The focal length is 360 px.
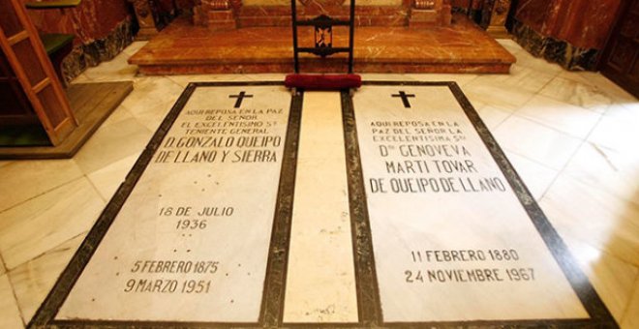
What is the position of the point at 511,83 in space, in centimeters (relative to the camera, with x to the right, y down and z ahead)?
(182, -76, 340)

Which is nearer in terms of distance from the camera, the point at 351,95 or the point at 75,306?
the point at 75,306

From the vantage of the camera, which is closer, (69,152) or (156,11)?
(69,152)

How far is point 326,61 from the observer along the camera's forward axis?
361cm

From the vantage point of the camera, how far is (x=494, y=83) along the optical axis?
340 centimetres

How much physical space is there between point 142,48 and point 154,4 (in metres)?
1.36

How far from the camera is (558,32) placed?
3.72 metres

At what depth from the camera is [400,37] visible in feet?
13.1

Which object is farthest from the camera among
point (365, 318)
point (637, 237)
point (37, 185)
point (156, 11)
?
point (156, 11)

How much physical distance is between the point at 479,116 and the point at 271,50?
2.10 meters

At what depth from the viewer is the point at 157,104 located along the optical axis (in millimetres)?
3104

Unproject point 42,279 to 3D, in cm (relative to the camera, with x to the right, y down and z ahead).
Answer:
(-131, 54, 169)

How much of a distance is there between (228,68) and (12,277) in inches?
98.5

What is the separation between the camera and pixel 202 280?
5.43 ft

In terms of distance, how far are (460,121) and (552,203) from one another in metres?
0.95

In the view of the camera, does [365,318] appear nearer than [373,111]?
Yes

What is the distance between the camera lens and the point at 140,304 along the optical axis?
1.57 metres

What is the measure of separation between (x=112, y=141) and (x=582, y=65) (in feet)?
14.3

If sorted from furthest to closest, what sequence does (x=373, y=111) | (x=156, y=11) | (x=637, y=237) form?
(x=156, y=11)
(x=373, y=111)
(x=637, y=237)

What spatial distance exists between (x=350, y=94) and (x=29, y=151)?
243 centimetres

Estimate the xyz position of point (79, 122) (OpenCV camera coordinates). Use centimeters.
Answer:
(-187, -33, 281)

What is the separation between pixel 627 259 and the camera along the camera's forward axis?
175 cm

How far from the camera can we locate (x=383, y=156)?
7.90ft
